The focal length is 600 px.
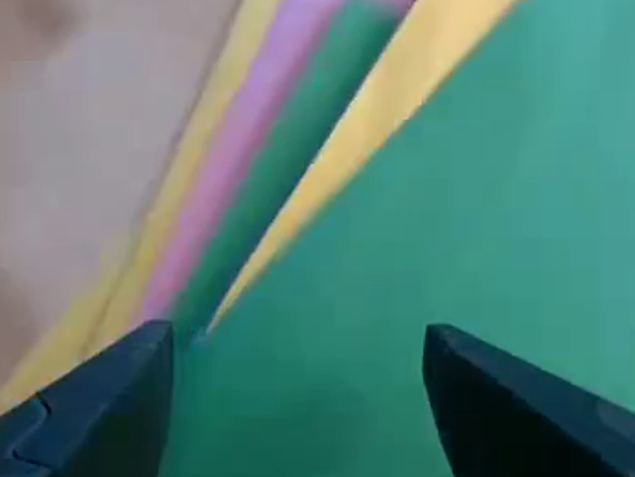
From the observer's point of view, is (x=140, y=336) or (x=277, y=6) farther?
(x=277, y=6)

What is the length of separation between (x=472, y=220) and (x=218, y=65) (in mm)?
73

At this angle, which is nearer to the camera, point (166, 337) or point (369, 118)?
point (166, 337)

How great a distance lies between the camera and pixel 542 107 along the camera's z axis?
154mm

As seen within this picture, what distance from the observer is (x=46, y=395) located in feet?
0.231

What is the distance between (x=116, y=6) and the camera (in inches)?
6.00

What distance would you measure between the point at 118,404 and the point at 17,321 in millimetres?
63

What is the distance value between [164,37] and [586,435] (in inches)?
5.15

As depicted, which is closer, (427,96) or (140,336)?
(140,336)

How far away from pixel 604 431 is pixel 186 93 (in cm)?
11.6

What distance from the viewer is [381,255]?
13.4cm

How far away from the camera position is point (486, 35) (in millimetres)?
157

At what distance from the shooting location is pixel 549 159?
0.493 ft

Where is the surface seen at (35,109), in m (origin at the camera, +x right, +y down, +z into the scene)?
(-0.068, -0.031, 0.138)

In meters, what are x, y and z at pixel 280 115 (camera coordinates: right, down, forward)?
(-0.009, -0.030, 0.145)

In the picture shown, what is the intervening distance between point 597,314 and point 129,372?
107mm

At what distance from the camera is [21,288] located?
12.3cm

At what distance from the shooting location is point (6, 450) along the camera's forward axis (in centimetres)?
5.7

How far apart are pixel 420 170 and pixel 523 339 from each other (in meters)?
0.044

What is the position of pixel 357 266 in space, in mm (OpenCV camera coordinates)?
(8, 6, 132)

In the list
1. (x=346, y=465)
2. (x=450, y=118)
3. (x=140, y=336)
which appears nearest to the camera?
(x=140, y=336)

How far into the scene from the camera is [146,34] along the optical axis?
151 millimetres

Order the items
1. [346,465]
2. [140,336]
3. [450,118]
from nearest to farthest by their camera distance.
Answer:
[140,336]
[346,465]
[450,118]
